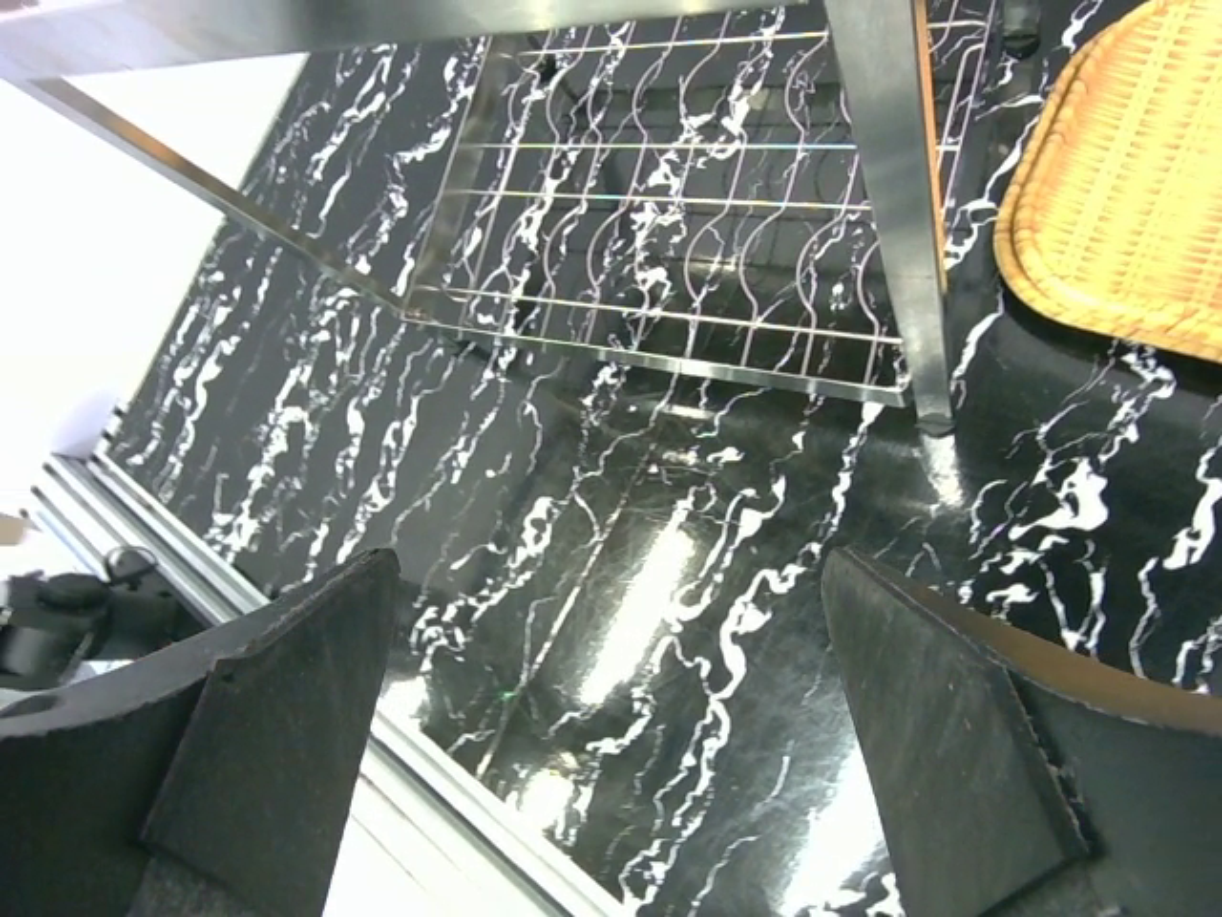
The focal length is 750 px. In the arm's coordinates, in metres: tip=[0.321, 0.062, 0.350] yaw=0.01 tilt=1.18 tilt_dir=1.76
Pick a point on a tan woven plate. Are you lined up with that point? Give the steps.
Tan woven plate: at (1110, 220)
Spot straight below the gripper: (845, 636)
Error right in the picture ~ 0.167 m
Error up in the picture ~ 0.218 m
Picture right, in the arm's axes = (cos(yaw), sin(yaw)) = (cos(0.01), sin(0.01)) = (1.000, 0.010)
Picture up, in the arm's axes = (-sin(yaw), cos(yaw)) = (-0.010, 1.000)
Move = error right * picture right + error up * picture up = 0.167 * (1.000, 0.010) + 0.218 * (-0.010, 1.000) = (0.165, 0.220) m
Goal = tip + move = (0.321, 0.062) + (0.165, 0.220) = (0.486, 0.282) m
Length of the move = sqrt(0.165**2 + 0.220**2) = 0.275 m
Lined up (within 0.02 m)? 0.275 >= 0.02, so no
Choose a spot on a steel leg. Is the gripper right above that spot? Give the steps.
Steel leg: at (881, 37)
Spot straight below the gripper: (845, 636)
Error right in the picture ~ 0.062 m
Error up in the picture ~ 0.120 m
Picture right, in the arm's axes = (cos(yaw), sin(yaw)) = (cos(0.01), sin(0.01)) = (1.000, 0.010)
Picture up, in the arm's axes = (-sin(yaw), cos(yaw)) = (-0.010, 1.000)
Move = error right * picture right + error up * picture up = 0.062 * (1.000, 0.010) + 0.120 * (-0.010, 1.000) = (0.061, 0.121) m
Goal = tip + move = (0.321, 0.062) + (0.061, 0.121) = (0.382, 0.183) m
Length of the move = sqrt(0.061**2 + 0.121**2) = 0.136 m
Lined up (within 0.02 m)? 0.136 >= 0.02, so no
